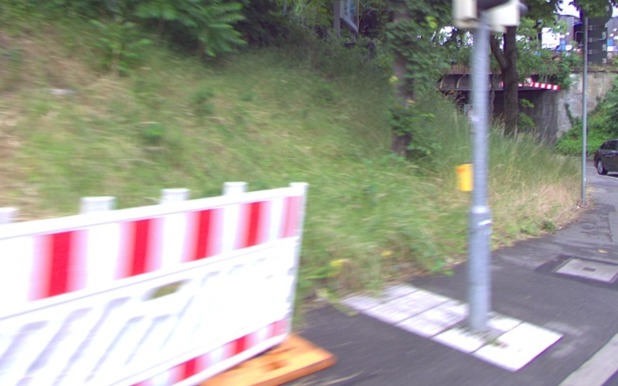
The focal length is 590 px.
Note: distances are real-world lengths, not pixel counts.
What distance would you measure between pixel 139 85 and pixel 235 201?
107 inches

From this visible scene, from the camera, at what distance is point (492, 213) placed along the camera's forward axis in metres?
8.01

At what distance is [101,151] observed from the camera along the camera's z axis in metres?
5.45

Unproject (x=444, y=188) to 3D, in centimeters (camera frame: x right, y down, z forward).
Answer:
(195, -8, 867)

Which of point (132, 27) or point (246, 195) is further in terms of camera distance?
point (132, 27)

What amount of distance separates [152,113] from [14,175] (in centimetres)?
212

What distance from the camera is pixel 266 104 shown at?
30.3 ft

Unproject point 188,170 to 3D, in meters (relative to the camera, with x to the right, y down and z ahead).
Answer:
(-1.36, -0.24, 6.48)

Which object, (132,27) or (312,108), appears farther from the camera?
(312,108)

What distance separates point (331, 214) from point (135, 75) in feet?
11.3

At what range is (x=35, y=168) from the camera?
17.1ft

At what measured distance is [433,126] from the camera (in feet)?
41.3

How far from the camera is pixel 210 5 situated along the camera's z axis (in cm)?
932

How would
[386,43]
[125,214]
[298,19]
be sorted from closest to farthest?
[125,214], [386,43], [298,19]

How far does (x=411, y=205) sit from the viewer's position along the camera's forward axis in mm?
7075

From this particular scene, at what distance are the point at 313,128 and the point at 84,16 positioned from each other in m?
3.78

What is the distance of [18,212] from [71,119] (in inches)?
64.9

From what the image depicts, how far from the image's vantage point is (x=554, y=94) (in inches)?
1511

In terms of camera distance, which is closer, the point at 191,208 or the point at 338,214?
the point at 191,208

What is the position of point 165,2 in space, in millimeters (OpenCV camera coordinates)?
(-2074, -2641, 8110)

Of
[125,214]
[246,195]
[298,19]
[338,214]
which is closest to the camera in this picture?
[125,214]

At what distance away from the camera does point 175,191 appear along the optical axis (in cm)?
595

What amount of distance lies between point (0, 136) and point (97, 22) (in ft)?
9.88
